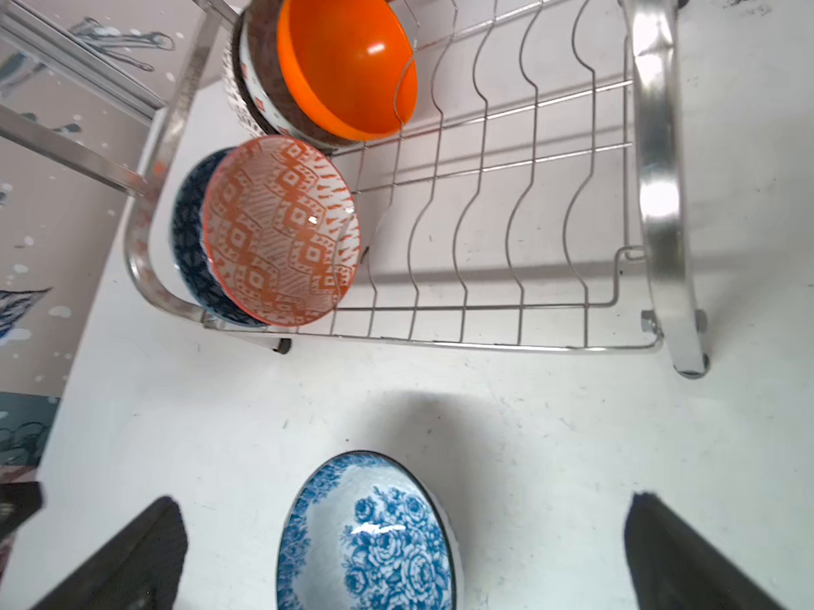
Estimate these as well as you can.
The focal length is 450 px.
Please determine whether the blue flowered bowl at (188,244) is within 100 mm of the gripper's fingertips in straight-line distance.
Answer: no
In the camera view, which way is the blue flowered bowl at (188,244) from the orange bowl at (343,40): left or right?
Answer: left
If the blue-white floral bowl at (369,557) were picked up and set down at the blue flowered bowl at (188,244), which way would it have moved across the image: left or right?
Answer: left
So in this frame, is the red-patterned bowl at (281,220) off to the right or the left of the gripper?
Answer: left
